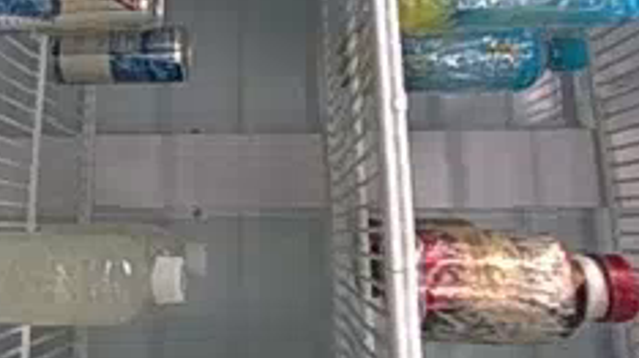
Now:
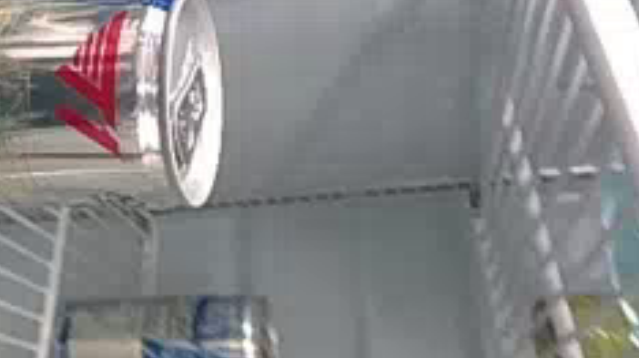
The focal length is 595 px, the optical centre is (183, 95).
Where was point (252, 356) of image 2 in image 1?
[178, 59]
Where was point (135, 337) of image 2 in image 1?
[104, 51]
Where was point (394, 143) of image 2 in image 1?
out of view
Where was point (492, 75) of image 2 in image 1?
out of view
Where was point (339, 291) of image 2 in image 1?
[230, 39]
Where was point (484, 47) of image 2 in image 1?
out of view
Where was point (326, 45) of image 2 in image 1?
out of view
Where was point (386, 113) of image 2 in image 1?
out of view
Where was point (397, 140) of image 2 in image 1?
out of view
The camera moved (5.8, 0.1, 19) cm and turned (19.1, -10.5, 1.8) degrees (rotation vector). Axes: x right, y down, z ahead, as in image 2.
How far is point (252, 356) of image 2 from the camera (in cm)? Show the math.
In image 1: (178, 59)
Lens distortion: small
With the camera's turn undone = (178, 59) rotated by (-19.1, 10.5, -1.8) degrees = (293, 262)
Parallax in y = 262 - 356 = -94 px
Pixels from centre = 262 - 95 = 167 px
Depth = (focal length * move down - pixels from centre * move ahead) / parallax = (595 * 0.1 - 167 * 19) / (-94) = (59.5 - 3173) / (-94) = -3113.5 / (-94) = 33.1 cm
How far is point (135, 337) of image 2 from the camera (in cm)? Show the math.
In image 1: (104, 51)
Lens distortion: small
With the camera's turn undone = (104, 51) rotated by (-19.1, 10.5, -1.8) degrees = (216, 254)
Parallax in y = 254 - 337 = -83 px
Pixels from centre = 254 - 95 = 159 px
Depth = (focal length * move down - pixels from centre * move ahead) / parallax = (595 * 0.1 - 159 * 19) / (-83) = (59.5 - 3021) / (-83) = -2961.5 / (-83) = 35.7 cm
